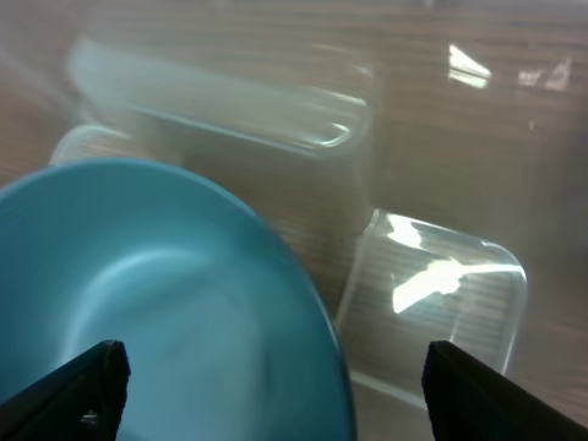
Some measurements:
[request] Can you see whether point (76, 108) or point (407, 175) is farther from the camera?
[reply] Point (76, 108)
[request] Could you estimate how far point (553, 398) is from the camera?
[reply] 16.8 centimeters
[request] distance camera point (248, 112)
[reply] 20.9 centimeters
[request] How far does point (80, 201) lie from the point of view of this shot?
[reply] 14.4 centimeters
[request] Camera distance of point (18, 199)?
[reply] 13.6 centimeters
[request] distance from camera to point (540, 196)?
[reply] 18.2 centimeters
